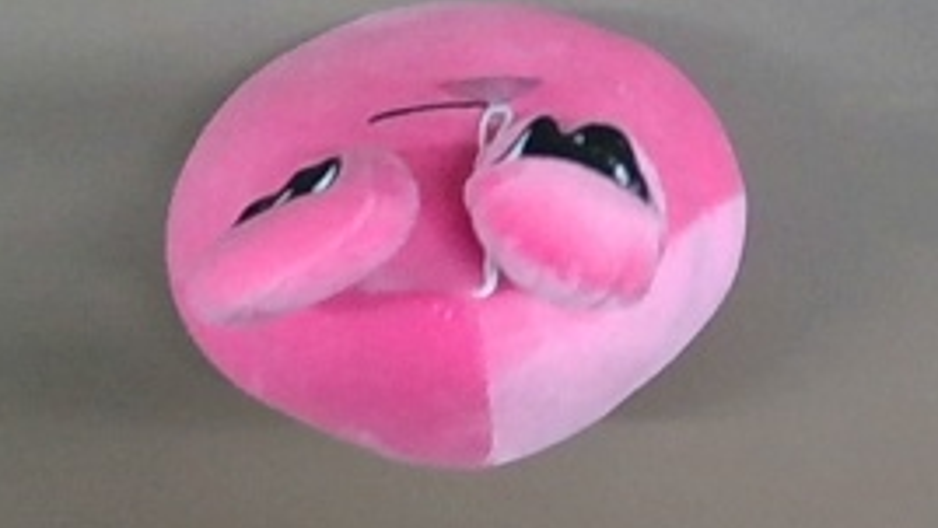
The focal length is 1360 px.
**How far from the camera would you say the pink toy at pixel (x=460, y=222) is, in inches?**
14.2 in

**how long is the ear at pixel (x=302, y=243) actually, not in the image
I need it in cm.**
6.1 cm

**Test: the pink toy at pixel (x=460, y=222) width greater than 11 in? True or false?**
false

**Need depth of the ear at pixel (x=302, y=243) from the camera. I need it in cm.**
31.4 cm

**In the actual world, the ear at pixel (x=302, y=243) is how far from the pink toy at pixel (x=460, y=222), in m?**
0.056 m

